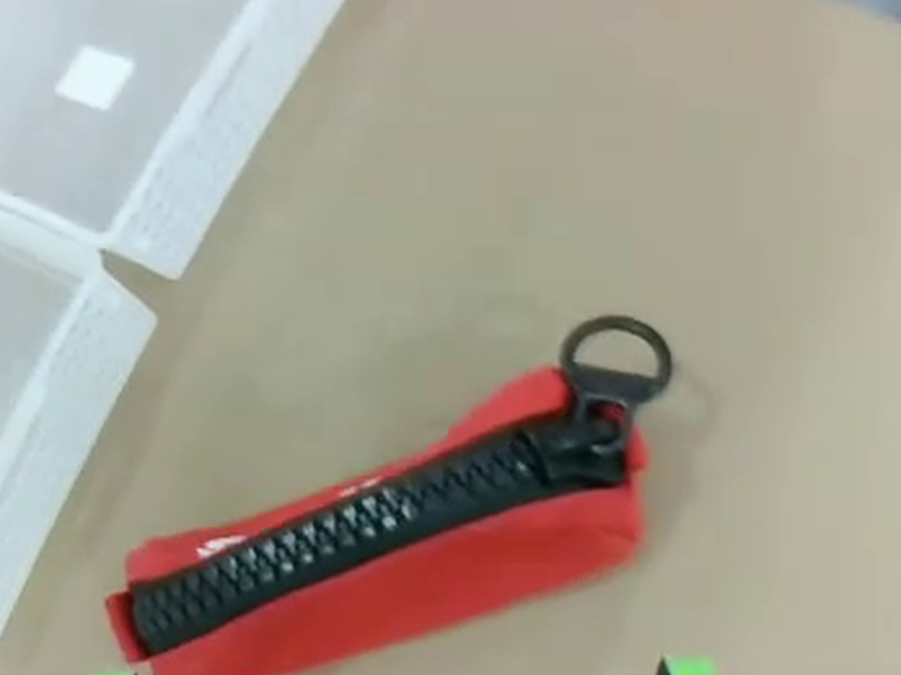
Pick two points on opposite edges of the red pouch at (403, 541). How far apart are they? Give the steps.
Physical size ~ 19.6 cm
Edge pixels: (151, 667), (631, 428)
Apparent size = sqrt((631 - 151)**2 + (667 - 428)**2) = 536 px
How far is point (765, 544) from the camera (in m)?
0.365
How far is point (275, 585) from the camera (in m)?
0.316
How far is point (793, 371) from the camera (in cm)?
37.7
